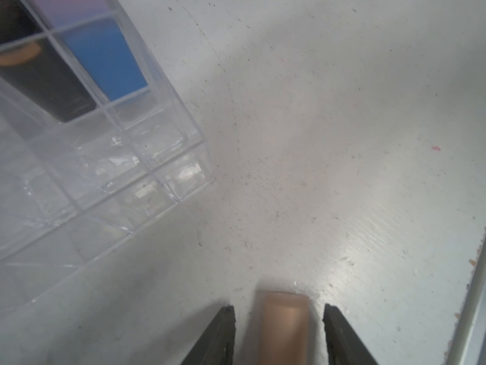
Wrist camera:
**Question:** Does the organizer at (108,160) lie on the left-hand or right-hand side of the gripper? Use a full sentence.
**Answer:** With the gripper as reference, the organizer at (108,160) sits to the left.

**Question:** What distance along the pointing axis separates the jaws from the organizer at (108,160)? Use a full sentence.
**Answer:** The fingertips would draw level with the organizer at (108,160) after a forward move of 0.04 m.

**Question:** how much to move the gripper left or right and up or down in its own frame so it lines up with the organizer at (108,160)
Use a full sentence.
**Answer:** The alignment correction needed for the organizer at (108,160) in the gripper's own frame is 0.09 m left and 0.05 m up.

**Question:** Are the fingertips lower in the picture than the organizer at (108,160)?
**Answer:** Yes.

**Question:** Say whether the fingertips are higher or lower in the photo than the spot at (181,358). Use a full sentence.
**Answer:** The fingertips are higher in the photo.

